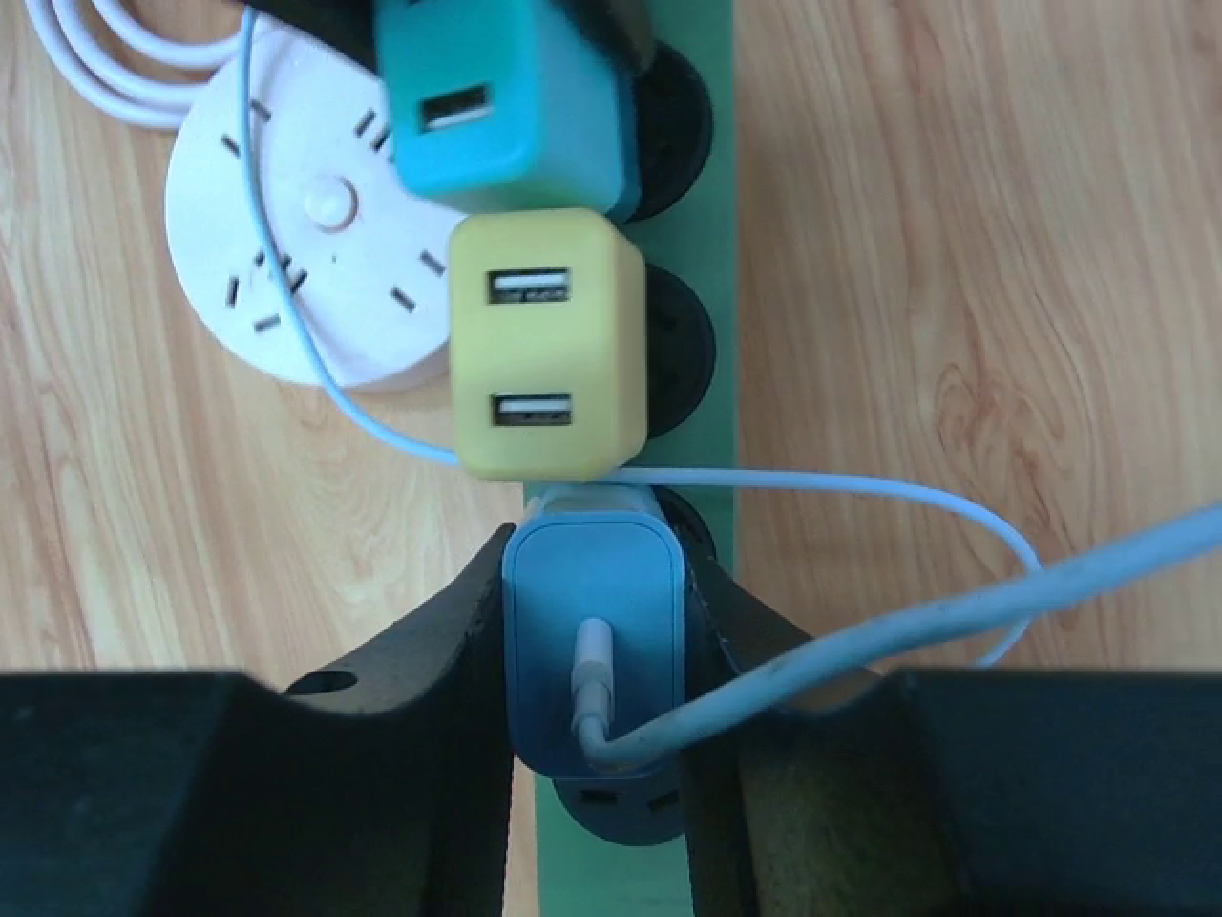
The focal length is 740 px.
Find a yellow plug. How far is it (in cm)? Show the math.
Position in the image: (548, 386)
Edge pixels: (547, 211), (547, 480)
Size in pixels = 480 - 211 = 269 px
True size ~ 3.8 cm
Distance = focal length * true size / size in pixels = 740 * 3.8 / 269 = 10.5 cm
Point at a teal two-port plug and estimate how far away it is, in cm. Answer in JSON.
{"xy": [510, 113], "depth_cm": 10.1}
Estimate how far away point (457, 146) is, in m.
0.104
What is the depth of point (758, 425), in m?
0.218
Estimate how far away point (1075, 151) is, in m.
0.203
